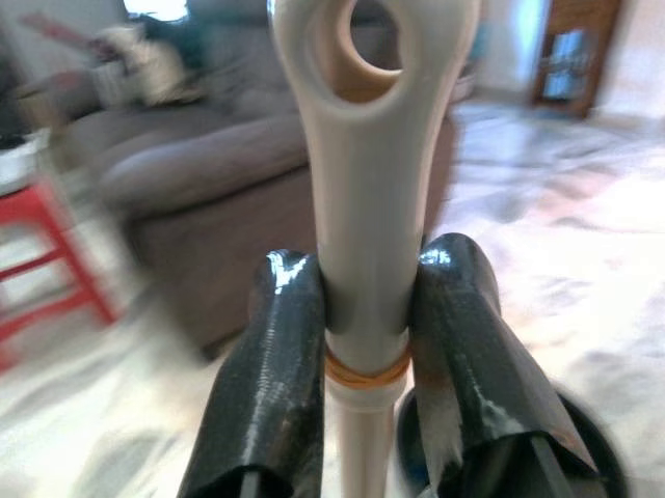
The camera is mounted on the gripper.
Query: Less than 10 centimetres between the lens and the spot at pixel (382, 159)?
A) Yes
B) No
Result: A) Yes
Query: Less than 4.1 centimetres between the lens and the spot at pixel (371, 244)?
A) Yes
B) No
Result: B) No
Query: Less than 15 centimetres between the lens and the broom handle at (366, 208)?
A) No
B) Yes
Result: B) Yes
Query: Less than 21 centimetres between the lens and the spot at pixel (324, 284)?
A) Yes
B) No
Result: A) Yes
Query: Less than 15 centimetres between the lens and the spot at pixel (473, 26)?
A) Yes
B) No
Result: A) Yes
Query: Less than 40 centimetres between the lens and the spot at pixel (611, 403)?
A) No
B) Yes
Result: A) No
